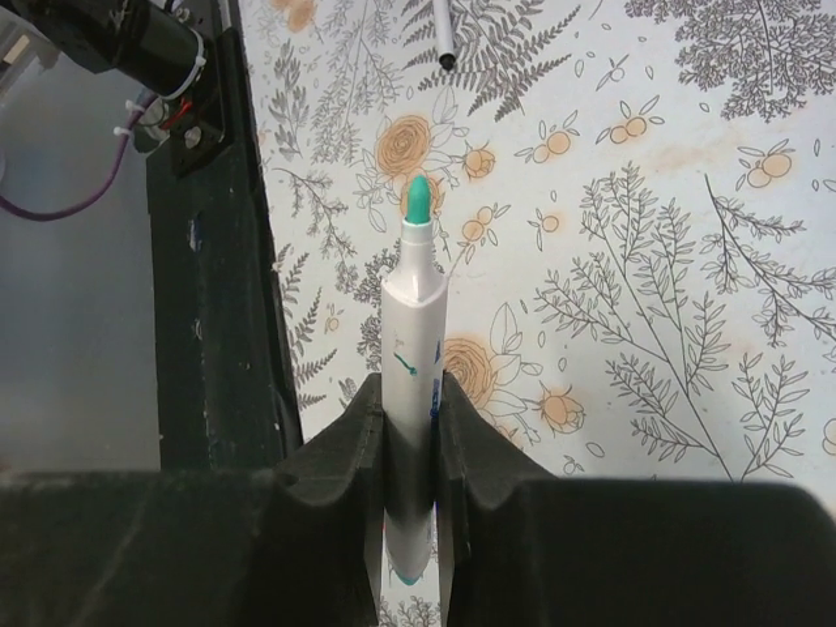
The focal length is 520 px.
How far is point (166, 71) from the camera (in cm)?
41.7
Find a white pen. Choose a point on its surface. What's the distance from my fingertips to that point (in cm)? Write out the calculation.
Where the fingertips would meet: at (413, 385), depth ~ 14.9 cm
White pen: at (413, 290), depth ~ 9.2 cm
Forward = object depth - fingertip depth = 9.2 - 14.9 = -5.7 cm
Right of the fingertips ~ 0.0 cm
Down from the fingertips ~ -2.4 cm
Straight-line distance = sqrt(forward**2 + right**2 + down**2) = sqrt((-5.7)**2 + 0.0**2 + (-2.4)**2) = 6.2 cm
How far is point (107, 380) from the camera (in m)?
0.43
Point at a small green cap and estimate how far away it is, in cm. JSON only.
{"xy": [419, 201], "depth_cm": 8.3}
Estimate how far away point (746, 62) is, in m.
0.22
